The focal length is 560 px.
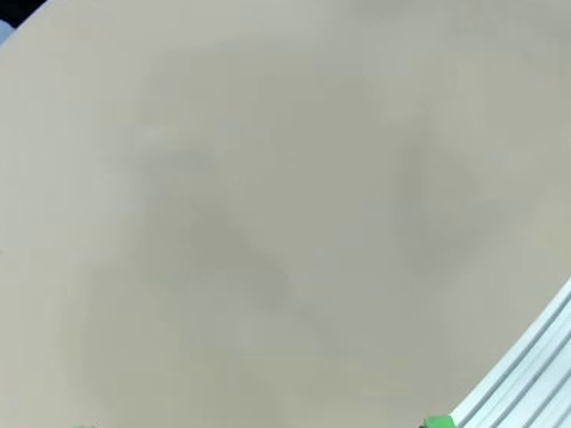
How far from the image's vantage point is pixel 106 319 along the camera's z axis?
0.476 m

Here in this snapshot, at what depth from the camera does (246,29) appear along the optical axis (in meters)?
0.541

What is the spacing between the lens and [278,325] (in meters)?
0.467

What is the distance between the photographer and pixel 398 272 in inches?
18.63

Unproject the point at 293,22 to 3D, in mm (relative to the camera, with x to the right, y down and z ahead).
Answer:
(10, -194, 541)

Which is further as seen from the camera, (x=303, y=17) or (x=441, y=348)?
(x=303, y=17)

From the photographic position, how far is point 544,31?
528 millimetres

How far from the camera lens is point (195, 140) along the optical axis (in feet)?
1.686

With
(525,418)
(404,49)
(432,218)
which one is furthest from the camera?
(525,418)

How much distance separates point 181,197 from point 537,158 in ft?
1.101

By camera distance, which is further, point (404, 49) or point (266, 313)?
point (404, 49)

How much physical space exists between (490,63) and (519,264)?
20.1 centimetres

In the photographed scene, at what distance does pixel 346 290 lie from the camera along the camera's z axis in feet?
1.547

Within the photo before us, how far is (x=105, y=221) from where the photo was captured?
0.499 meters

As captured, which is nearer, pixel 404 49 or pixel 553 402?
pixel 404 49

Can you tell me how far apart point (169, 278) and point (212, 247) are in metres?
0.047

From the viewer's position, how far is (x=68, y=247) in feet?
1.625

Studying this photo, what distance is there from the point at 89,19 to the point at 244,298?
1.144ft

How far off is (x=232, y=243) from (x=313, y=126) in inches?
5.16

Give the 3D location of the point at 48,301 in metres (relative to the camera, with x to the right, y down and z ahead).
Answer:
(-0.222, 0.078, 0.483)

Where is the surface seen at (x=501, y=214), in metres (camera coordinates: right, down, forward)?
(0.196, -0.003, 0.481)

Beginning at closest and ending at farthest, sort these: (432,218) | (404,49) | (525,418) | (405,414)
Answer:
(405,414), (432,218), (404,49), (525,418)

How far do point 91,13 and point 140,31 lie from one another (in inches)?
2.72
